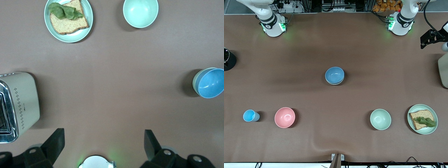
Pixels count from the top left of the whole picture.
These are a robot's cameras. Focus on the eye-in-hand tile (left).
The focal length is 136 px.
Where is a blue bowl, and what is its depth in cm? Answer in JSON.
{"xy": [211, 82], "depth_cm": 60.5}
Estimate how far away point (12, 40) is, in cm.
59.1
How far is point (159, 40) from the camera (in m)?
0.59
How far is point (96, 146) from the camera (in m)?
0.71
